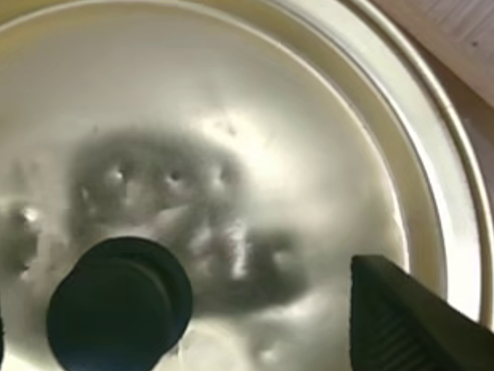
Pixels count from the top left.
Operator: Looking at the picture, what's the actual width of the black knob?
Robot: 3.2 centimetres
Operator: Which of these is closer to the viewer: the lid or the black knob?
Robot: the black knob
